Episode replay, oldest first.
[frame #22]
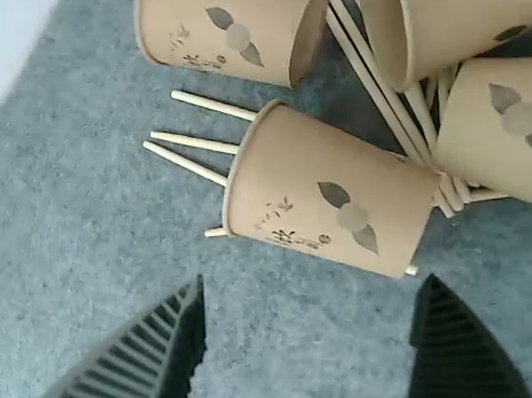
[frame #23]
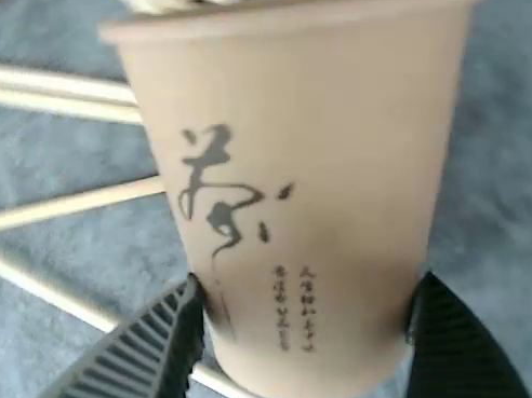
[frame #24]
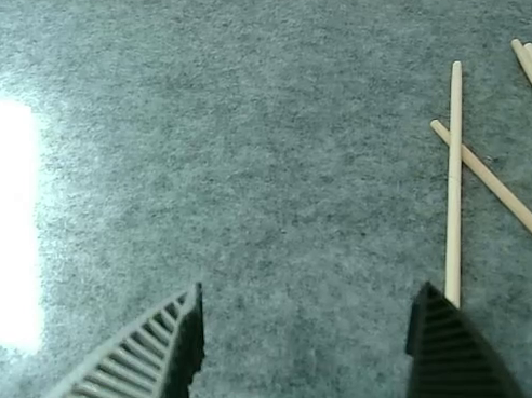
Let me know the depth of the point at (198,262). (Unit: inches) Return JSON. {"result_in": 8.1}
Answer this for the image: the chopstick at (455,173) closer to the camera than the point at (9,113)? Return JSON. {"result": true}
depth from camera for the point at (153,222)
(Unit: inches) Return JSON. {"result_in": 8.6}
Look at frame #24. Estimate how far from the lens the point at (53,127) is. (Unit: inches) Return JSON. {"result_in": 10.1}
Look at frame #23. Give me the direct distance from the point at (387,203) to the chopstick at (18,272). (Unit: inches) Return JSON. {"result_in": 5.6}
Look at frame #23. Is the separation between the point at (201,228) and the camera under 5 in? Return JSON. {"result": true}
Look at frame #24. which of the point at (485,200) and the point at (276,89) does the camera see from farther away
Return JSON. {"result": "point at (276,89)"}
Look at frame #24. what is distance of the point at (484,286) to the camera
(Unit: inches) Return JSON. {"result_in": 7.7}
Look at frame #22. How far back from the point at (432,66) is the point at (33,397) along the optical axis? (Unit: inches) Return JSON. {"result_in": 5.9}
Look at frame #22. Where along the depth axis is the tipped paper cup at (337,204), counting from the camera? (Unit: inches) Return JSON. {"result_in": 8.5}
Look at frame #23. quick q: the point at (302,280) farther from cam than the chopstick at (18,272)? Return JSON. {"result": false}
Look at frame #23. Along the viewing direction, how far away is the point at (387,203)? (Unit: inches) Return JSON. {"result_in": 3.5}
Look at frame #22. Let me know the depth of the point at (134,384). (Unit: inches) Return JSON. {"result_in": 3.5}
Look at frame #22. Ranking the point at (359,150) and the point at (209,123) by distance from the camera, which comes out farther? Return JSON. {"result": "point at (209,123)"}
